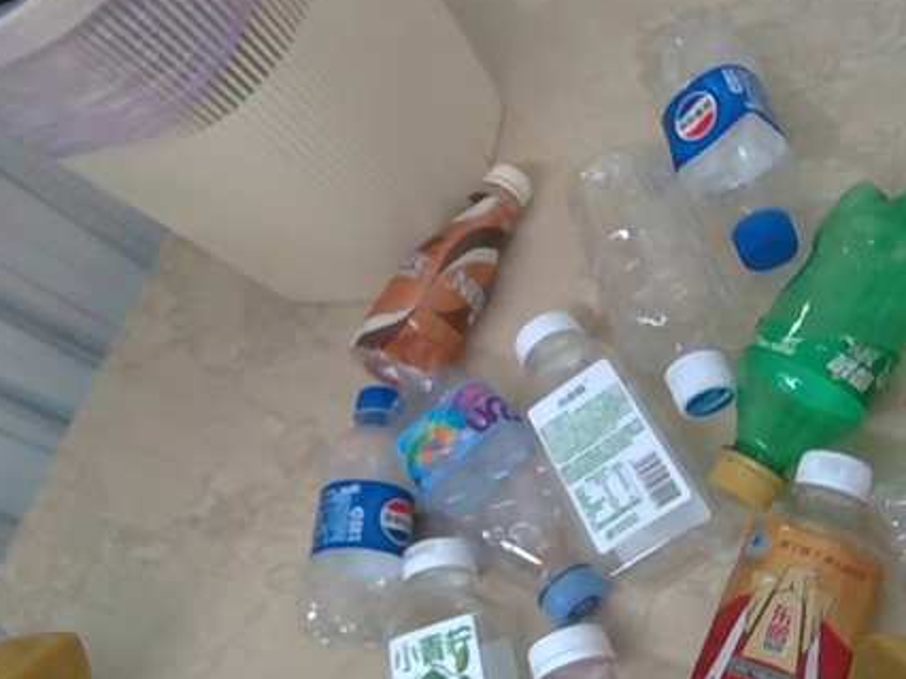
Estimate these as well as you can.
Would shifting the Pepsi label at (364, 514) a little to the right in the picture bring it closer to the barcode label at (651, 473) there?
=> Yes.
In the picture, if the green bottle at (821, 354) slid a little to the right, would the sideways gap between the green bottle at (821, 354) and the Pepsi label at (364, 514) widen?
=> Yes.
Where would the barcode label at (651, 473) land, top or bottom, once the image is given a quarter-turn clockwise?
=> Bottom.
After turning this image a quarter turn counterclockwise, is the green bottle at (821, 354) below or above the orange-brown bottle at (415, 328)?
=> Above.
